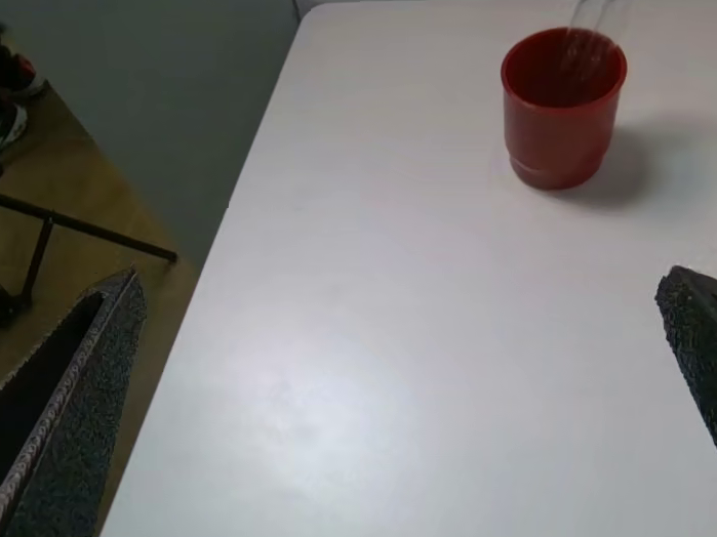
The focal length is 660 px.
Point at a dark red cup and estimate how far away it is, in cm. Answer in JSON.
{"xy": [567, 154], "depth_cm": 46.4}
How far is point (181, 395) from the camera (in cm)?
49.1
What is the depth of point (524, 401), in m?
0.433
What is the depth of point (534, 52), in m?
0.474
